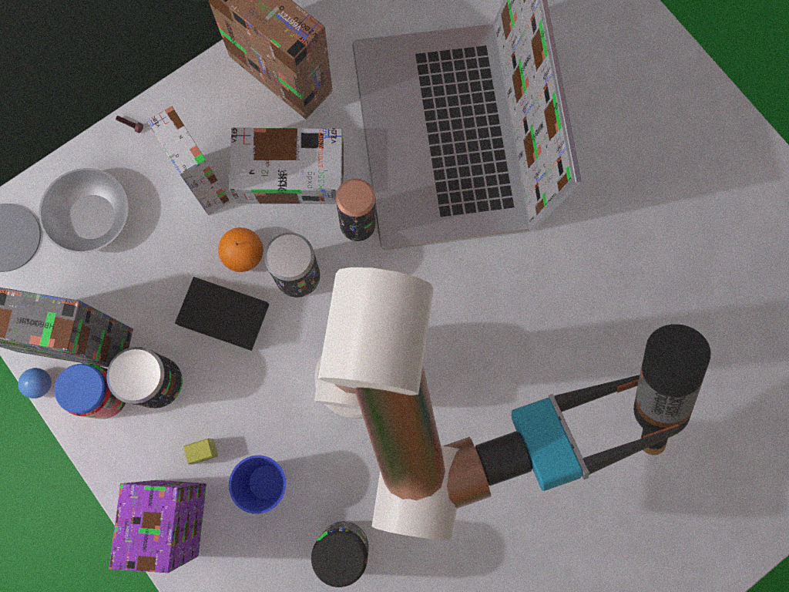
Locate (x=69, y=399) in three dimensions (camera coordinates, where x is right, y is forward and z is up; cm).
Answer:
(-41.9, 105.1, -13.4)

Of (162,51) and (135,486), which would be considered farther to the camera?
(162,51)

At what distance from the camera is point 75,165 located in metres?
1.220

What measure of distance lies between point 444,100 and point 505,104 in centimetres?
9.3

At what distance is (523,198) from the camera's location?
1.211m

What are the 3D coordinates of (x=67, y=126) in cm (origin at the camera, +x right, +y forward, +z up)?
(-66.8, 166.2, 34.5)

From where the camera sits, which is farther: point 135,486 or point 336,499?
point 336,499

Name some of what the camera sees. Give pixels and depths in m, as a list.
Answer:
- bolt (131, 124): 1.223 m
- ball (35, 383): 1.115 m

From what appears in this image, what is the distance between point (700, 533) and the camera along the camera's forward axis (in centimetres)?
113.4

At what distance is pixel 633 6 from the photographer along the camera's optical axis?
1290 mm

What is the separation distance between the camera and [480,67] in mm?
1250

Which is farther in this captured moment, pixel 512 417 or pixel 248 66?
pixel 248 66

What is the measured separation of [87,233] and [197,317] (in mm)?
214

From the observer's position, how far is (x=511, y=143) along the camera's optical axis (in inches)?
48.33

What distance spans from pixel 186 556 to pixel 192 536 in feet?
0.106

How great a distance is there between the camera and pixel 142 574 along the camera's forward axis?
1855 millimetres

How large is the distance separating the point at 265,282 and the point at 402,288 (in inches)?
21.78

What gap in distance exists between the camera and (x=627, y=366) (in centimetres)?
117.7
